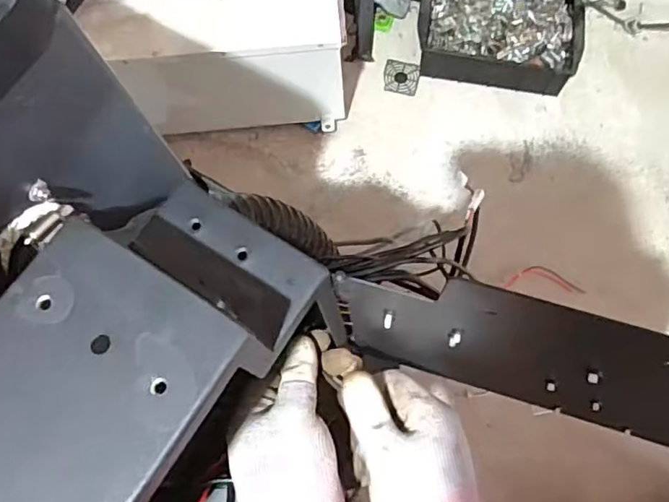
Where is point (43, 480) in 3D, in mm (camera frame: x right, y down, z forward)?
(-87, 69, 178)

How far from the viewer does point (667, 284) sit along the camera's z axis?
76.0 cm

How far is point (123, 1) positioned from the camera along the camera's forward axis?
0.726 m

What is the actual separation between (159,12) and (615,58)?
2.301ft

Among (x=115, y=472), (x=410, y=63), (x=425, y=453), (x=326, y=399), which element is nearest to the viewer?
(x=115, y=472)

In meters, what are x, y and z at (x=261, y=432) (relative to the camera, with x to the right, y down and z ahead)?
(-0.044, 0.108, 0.348)

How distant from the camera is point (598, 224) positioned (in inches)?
31.42

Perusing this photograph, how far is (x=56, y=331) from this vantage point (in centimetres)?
19.1

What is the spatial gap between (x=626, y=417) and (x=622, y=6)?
2.327 ft

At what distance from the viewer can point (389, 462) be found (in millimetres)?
349

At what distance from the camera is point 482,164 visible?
83.8cm

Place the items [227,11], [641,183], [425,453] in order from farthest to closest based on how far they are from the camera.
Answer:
[641,183] > [227,11] > [425,453]

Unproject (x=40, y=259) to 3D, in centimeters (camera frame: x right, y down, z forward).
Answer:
(-10.1, 0.3, 19.8)

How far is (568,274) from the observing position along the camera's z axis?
79.2cm

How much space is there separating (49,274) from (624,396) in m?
0.450

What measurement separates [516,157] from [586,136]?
113 mm

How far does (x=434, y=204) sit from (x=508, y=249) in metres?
0.126

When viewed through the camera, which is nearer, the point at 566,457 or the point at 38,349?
the point at 38,349

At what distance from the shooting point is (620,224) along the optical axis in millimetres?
792

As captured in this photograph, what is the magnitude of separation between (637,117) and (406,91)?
365 mm

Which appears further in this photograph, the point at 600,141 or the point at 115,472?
the point at 600,141

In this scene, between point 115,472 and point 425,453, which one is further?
point 425,453

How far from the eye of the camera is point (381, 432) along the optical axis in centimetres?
35.4
